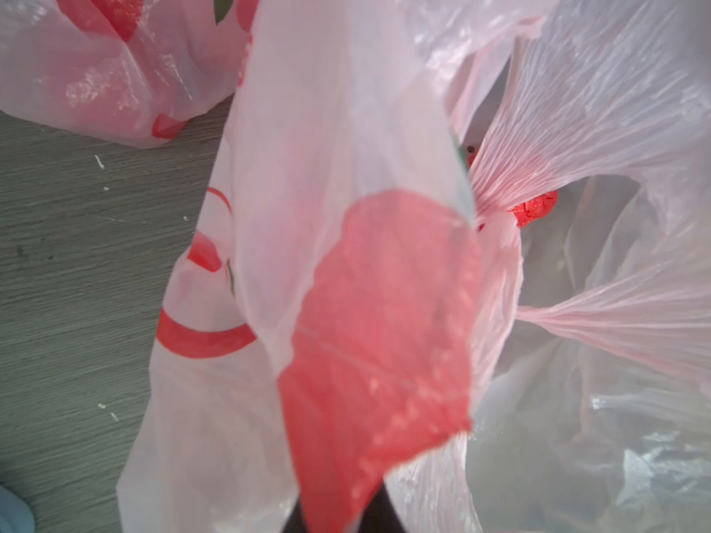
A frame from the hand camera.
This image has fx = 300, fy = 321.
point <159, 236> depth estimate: 20.2 centimetres.
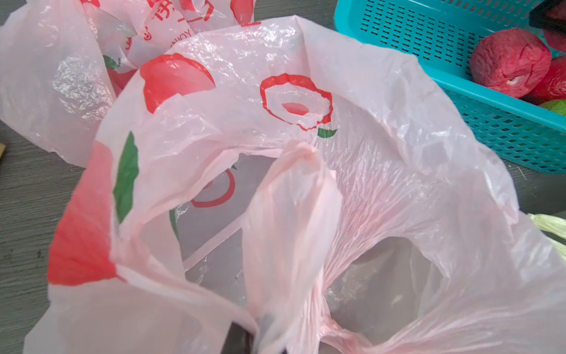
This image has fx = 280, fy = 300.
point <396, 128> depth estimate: 15.8 centimetres.
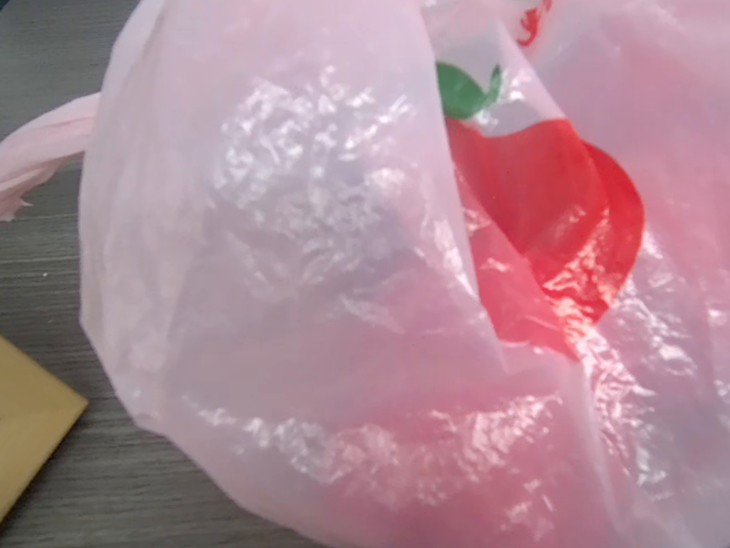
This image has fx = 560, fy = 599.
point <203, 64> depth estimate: 10.3 centimetres.
